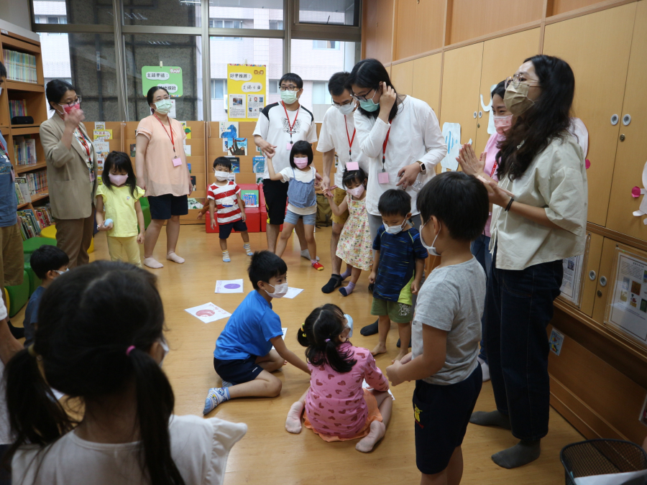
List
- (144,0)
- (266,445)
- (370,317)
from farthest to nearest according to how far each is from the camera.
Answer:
(144,0) > (370,317) > (266,445)

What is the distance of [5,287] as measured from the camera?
3191 mm

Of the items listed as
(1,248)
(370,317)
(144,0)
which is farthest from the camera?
(144,0)

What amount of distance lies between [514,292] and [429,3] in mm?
3235

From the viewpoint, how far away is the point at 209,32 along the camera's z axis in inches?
246

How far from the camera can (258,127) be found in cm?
442

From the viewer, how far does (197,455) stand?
88cm

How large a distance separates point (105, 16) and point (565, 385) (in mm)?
6631

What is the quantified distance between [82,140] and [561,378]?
11.7ft

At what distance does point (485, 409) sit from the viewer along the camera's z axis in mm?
2412

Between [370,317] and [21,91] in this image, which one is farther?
[21,91]

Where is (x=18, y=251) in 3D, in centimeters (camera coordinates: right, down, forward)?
(-197, 6, 300)

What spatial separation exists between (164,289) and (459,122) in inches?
109

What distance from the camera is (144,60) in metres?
6.27

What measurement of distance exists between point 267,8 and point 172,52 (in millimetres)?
1413

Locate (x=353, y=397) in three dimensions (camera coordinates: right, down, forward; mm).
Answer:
(133, 691, 2066)

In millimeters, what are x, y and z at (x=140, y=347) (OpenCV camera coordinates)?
(-307, 176, 779)

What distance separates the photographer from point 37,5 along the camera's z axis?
5.98 metres

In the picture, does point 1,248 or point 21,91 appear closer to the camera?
point 1,248

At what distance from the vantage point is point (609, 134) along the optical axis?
2.05 m

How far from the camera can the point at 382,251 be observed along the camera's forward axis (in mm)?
2812

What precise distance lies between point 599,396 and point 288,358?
59.0 inches

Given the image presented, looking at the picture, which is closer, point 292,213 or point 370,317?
point 370,317
